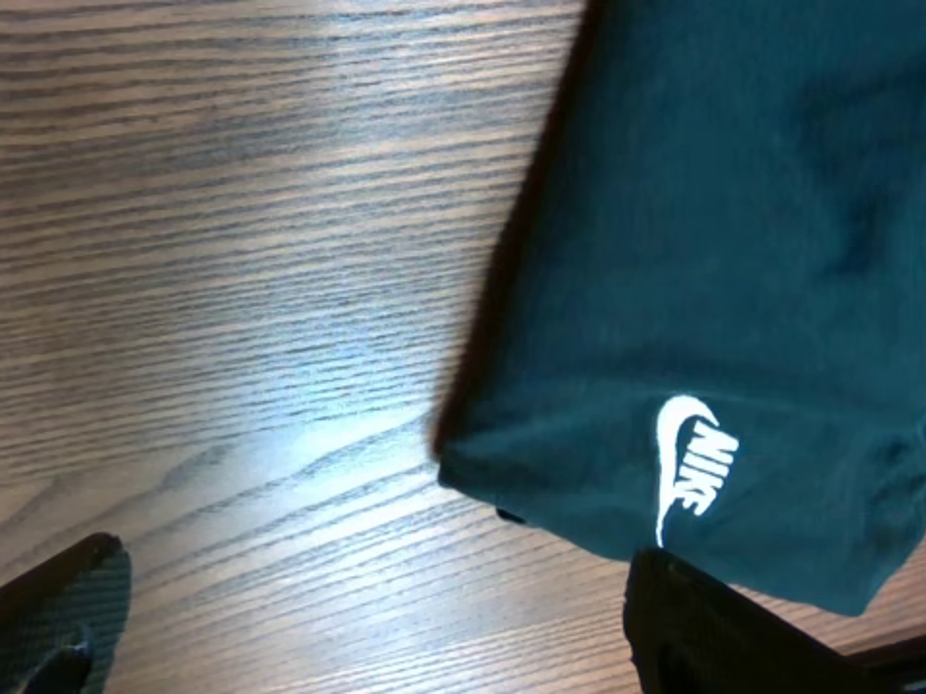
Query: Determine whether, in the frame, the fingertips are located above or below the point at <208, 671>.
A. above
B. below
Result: A. above
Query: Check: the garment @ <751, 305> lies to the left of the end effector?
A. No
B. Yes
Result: A. No
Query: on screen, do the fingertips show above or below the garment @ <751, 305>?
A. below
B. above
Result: A. below
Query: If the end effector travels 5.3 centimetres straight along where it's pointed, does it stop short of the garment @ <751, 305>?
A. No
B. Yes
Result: B. Yes
